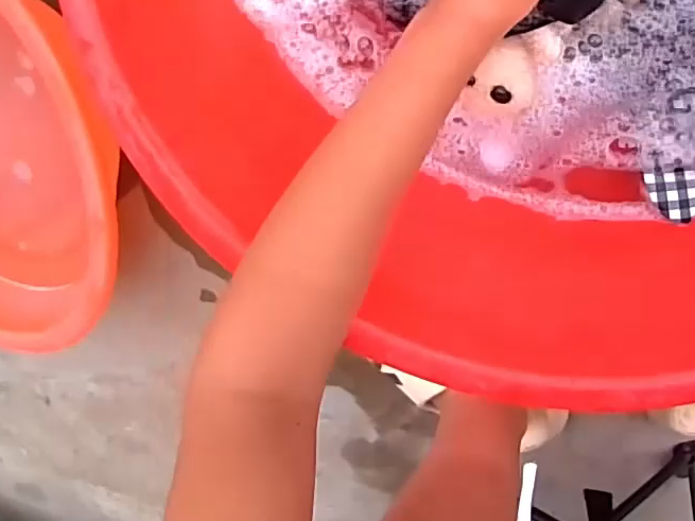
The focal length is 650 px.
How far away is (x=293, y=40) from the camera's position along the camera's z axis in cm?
40.6

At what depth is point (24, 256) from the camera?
576 mm

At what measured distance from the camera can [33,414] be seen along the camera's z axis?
2.879ft

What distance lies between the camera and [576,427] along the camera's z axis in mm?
594

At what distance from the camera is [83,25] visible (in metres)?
0.300

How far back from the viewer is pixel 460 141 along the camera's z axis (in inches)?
16.93

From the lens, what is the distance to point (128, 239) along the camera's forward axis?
64.7cm

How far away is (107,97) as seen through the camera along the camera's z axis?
1.037 feet

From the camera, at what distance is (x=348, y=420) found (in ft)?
2.223
